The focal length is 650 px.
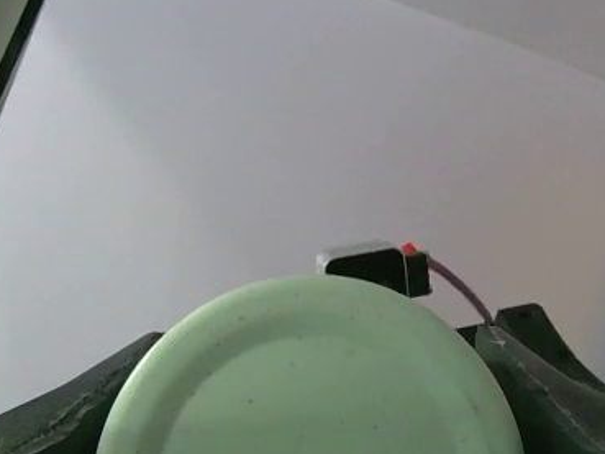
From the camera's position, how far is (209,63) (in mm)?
910

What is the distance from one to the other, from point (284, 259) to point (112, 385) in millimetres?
770

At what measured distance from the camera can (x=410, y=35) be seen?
3.019ft

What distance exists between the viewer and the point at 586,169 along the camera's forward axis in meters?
0.90

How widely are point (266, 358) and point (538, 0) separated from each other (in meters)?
0.82

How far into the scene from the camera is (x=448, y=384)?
92mm

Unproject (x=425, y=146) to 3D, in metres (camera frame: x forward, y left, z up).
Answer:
(0.902, -0.173, 0.112)

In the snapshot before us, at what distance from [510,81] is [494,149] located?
104 millimetres

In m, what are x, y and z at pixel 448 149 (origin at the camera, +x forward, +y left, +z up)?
(0.902, -0.205, 0.108)

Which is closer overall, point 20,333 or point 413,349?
point 413,349

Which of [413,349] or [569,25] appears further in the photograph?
[569,25]

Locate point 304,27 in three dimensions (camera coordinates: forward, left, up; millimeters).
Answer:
(918, -4, 278)

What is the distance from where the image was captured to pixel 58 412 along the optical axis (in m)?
0.10

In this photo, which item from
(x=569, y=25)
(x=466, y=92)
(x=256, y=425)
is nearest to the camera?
(x=256, y=425)

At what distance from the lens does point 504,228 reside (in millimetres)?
891

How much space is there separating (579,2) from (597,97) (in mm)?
189

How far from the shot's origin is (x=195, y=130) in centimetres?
89.9

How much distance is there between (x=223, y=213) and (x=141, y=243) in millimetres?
115

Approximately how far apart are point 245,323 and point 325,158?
2.648 feet

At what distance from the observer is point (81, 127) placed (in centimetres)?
89.8

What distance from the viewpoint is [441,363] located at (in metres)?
0.09

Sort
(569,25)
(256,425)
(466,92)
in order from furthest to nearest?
(466,92) > (569,25) > (256,425)

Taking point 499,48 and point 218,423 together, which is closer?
point 218,423
